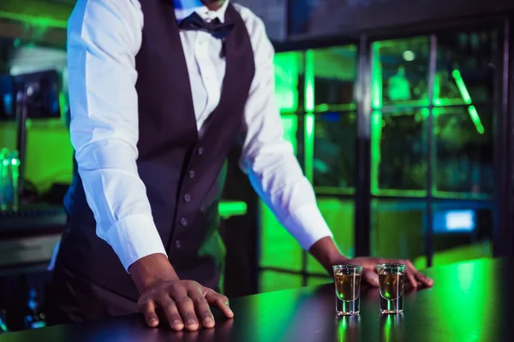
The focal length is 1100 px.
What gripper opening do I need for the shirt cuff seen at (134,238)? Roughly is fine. 0.1m
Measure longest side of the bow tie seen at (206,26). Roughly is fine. 0.1m
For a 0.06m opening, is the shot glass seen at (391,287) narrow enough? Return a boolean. True
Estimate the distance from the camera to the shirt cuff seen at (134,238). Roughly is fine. 1.9m
